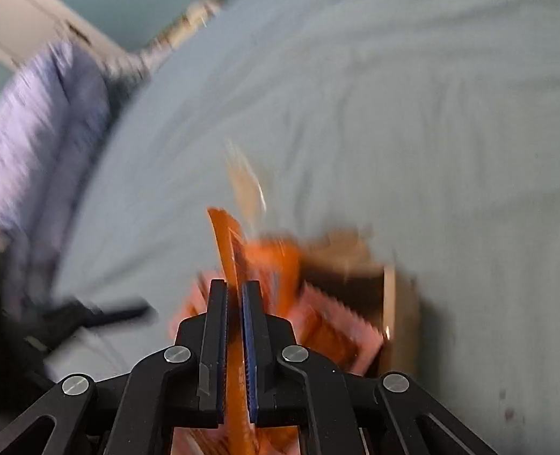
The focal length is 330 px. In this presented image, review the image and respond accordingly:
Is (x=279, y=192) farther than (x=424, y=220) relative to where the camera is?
Yes

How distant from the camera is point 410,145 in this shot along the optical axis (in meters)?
0.26

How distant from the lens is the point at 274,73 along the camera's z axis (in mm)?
450

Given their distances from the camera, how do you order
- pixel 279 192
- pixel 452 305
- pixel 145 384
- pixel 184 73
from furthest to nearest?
pixel 184 73
pixel 279 192
pixel 452 305
pixel 145 384

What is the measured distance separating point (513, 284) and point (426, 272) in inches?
2.44

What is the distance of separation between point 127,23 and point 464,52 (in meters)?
2.23

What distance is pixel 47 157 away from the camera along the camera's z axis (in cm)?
77.2

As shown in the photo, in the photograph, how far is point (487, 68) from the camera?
0.23 meters

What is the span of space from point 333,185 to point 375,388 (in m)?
0.23

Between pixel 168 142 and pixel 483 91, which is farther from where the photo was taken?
pixel 168 142

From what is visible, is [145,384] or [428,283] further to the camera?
[428,283]

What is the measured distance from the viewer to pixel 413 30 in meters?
0.31

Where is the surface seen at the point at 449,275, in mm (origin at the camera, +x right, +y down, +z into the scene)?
(110, 32, 197)

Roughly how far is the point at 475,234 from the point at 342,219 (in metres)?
0.11

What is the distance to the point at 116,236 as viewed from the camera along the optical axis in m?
0.52

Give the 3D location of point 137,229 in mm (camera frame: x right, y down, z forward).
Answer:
(-215, 4, 483)

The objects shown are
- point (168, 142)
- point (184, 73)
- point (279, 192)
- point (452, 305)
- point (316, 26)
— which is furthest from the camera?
point (184, 73)

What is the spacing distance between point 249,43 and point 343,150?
39.7cm

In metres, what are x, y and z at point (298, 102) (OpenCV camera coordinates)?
(0.025, -0.146, 0.382)

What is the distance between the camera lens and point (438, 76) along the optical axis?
267mm

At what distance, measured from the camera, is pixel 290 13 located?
0.53m

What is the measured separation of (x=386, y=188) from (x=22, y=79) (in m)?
1.11

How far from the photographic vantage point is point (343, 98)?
1.104 feet
